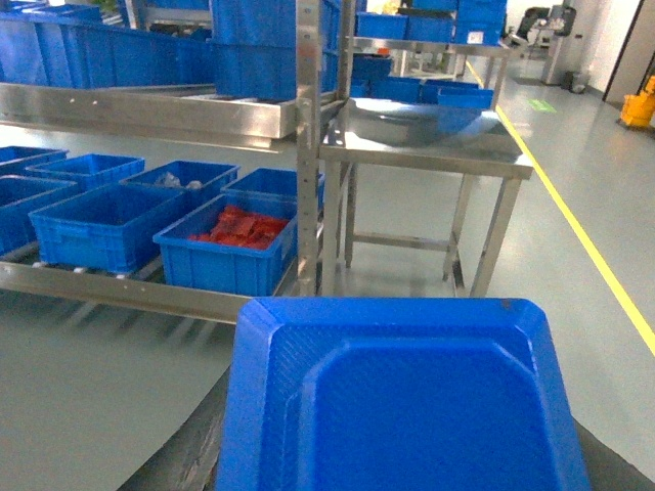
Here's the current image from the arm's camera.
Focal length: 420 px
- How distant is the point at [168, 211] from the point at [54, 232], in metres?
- 0.351 metres
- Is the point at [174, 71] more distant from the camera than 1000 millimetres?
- yes
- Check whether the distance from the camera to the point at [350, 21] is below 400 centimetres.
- yes
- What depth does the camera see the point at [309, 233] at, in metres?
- 1.190 metres
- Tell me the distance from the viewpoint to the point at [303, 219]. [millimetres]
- 1160 millimetres
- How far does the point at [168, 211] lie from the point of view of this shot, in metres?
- 1.476 metres
